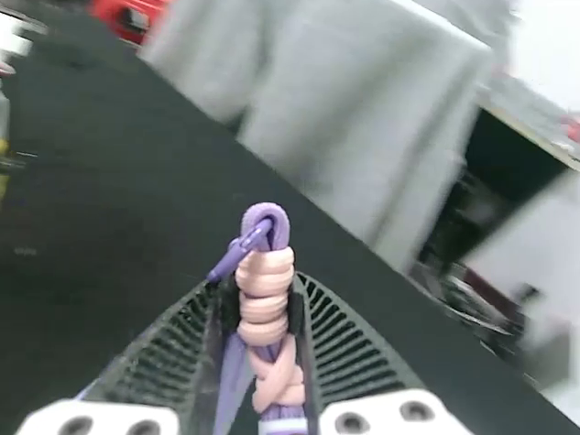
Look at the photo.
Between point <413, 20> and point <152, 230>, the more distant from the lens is point <413, 20>.
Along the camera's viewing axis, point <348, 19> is 54.0cm out.
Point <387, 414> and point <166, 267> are 29.8cm apart.
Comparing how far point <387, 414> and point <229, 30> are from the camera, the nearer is point <387, 414>.
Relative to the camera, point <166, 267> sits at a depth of 35.0cm.
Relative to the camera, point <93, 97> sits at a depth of 44.3cm.
